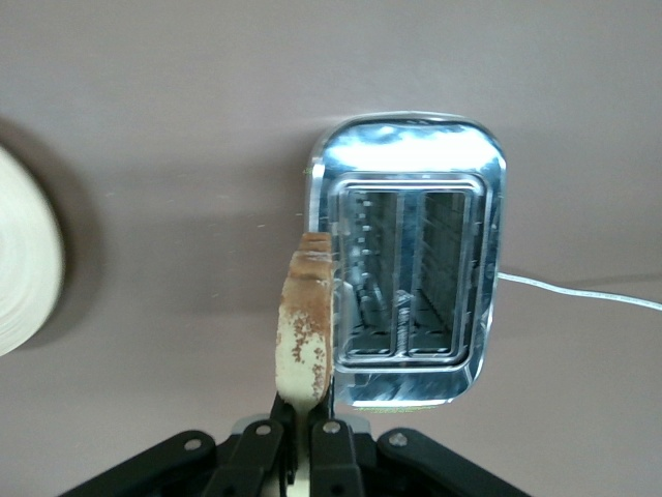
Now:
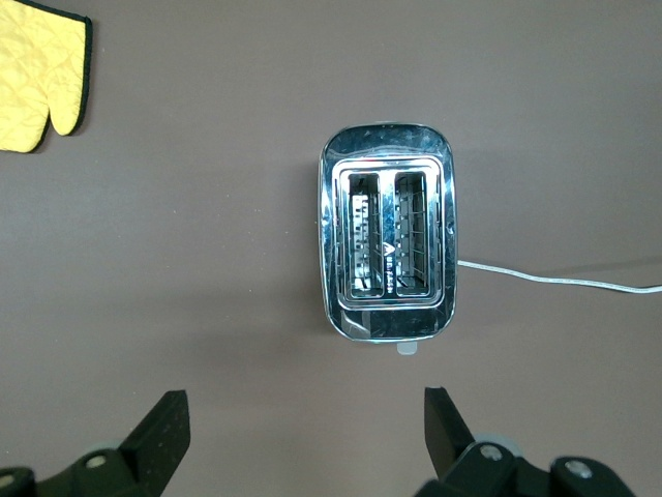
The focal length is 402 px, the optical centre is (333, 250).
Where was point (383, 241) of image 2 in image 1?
[398, 287]
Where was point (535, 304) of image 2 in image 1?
[556, 319]
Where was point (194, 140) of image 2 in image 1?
[132, 94]
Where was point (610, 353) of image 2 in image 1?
[630, 372]
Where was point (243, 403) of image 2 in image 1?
[211, 417]
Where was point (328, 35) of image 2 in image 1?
out of view
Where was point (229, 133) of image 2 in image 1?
[180, 86]
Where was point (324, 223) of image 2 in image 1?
hidden
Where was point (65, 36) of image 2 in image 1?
out of view
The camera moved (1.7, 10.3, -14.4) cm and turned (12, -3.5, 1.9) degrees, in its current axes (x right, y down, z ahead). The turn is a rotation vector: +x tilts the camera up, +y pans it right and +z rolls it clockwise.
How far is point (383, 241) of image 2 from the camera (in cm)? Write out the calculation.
In image 1: (398, 287)
Lens distortion: small
With the camera's turn undone = (398, 287) rotated by (-12, 3.5, -1.9) degrees = (430, 373)
Disparity in y = 373 - 241 = 132 px
Pixels from centre = 373 - 250 = 123 px
Depth = (focal length * move down - pixels from centre * move ahead) / disparity = (402 * 10.3 - 123 * (-14.4)) / 132 = (4140.6 - (-1771.2)) / 132 = 5911.8 / 132 = 44.8 cm
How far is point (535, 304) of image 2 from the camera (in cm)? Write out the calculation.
In image 1: (556, 319)
Lens distortion: small
With the camera's turn undone = (556, 319) rotated by (-12, 3.5, -1.9) degrees = (608, 406)
Disparity in y = 406 - 304 = 102 px
Pixels from centre = 406 - 250 = 156 px
Depth = (focal length * move down - pixels from centre * move ahead) / disparity = (402 * 10.3 - 156 * (-14.4)) / 102 = (4140.6 - (-2246.4)) / 102 = 6387 / 102 = 62.6 cm
